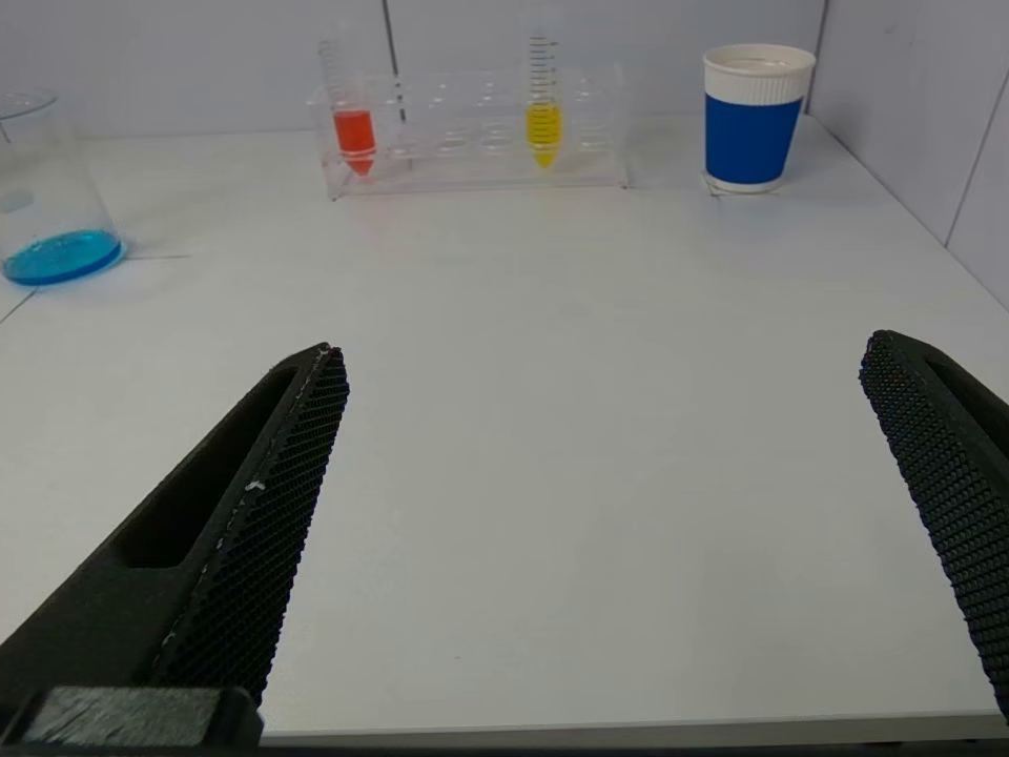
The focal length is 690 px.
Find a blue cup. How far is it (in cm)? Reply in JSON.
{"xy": [759, 75], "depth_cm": 45.5}
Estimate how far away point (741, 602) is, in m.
0.241
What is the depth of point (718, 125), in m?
0.493
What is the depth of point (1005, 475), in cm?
8.6
